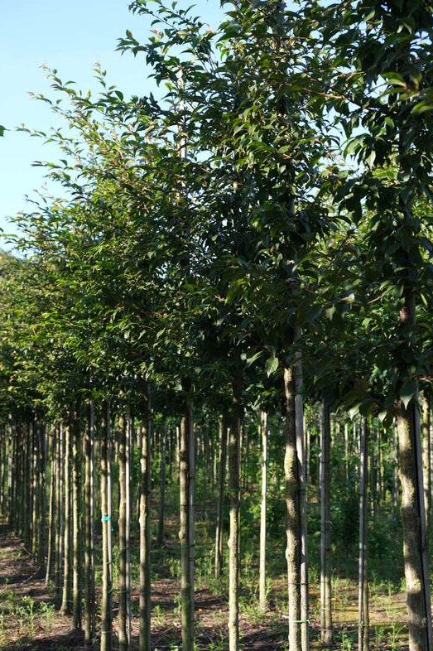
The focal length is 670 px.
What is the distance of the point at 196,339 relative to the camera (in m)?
5.69

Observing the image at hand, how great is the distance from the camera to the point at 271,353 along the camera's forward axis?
15.4ft

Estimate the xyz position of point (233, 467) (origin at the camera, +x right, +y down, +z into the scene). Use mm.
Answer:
(165, 1350, 6405)

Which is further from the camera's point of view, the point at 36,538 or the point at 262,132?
the point at 36,538

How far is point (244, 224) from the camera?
5.71m

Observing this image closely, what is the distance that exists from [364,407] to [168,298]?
3266mm

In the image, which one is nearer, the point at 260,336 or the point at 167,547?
the point at 260,336

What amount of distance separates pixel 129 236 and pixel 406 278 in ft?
12.8

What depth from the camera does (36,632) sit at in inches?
473

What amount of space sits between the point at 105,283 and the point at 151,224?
104 cm

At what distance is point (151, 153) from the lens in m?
6.00

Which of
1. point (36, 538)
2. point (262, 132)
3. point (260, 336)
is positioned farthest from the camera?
point (36, 538)

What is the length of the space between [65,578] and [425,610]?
446 inches

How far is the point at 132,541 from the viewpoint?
20.9 m

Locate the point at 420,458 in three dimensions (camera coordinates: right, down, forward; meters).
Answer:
(0.99, 0.64, 3.27)

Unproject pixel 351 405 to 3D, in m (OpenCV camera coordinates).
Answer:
(0.72, 0.43, 3.62)

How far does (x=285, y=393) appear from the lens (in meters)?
5.50

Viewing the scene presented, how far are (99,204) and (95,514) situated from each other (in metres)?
19.1

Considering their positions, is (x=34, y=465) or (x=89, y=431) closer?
(x=89, y=431)

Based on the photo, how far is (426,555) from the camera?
10.5 feet

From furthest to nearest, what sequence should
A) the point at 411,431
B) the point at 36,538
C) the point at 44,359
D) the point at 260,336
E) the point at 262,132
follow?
the point at 36,538, the point at 44,359, the point at 260,336, the point at 262,132, the point at 411,431

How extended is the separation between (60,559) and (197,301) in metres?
11.1

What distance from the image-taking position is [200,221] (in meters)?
5.96
